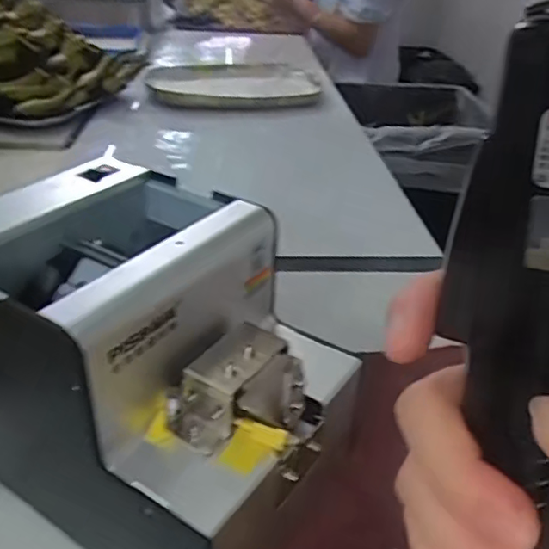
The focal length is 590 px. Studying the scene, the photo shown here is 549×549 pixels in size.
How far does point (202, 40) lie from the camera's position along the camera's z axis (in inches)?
54.08

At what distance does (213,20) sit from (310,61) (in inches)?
13.45

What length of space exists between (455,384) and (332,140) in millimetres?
761

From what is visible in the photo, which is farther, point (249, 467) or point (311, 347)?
point (311, 347)

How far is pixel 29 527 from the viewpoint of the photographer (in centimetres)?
29.5

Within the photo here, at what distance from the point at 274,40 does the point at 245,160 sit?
1.601 ft

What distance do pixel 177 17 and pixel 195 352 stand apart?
1300mm

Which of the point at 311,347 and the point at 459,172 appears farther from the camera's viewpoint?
the point at 459,172

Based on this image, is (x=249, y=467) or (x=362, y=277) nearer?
(x=249, y=467)

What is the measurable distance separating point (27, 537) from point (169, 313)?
149mm

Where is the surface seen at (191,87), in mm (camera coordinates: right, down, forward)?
(-147, -332, 1042)

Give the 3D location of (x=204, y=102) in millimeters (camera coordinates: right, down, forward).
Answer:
(-105, -256, 877)

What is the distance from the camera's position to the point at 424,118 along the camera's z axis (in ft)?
5.11

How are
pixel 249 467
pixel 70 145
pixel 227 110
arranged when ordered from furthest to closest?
pixel 227 110 → pixel 70 145 → pixel 249 467

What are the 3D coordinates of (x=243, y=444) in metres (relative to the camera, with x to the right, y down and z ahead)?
(-0.013, 0.071, 0.247)

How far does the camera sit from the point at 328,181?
0.94 m

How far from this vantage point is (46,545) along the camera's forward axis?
0.29 metres

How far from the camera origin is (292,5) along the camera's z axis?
1445 mm

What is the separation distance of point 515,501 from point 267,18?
154.5 centimetres

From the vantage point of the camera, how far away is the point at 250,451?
0.801 feet

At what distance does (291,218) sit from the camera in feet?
3.32

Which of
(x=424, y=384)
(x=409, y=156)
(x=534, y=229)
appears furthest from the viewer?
(x=409, y=156)

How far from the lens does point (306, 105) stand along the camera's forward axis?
909 millimetres
